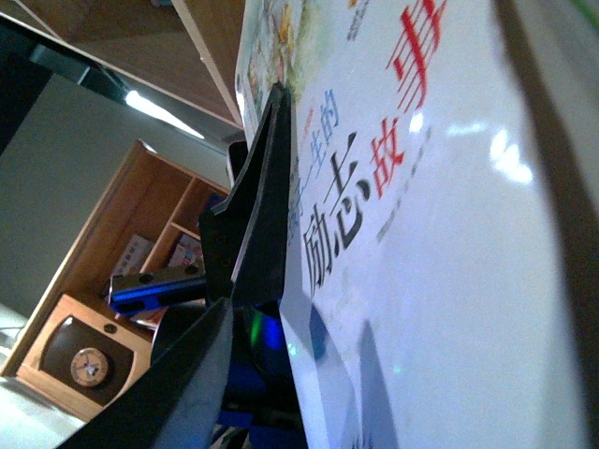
Q: Tell me whether pixel [216, 358] is closer to the camera than pixel [574, 358]. (yes/no)
A: No
Q: The printed cover at pixel [449, 235] — depth? Answer in inches.
A: About 2.8 in
Q: what depth is pixel [522, 281] at
Answer in inches.
A: About 2.3 in
Q: Kindly provide the distance between the printed cover at pixel [449, 235] and pixel [210, 40]. Answer in inches.
A: About 13.8 in
Q: Quick one: depth of pixel [485, 55]? Answer in inches.
A: About 2.5 in
Q: Can you tell how far pixel [507, 104] is from the camera? Answer in inches.
A: About 2.4 in
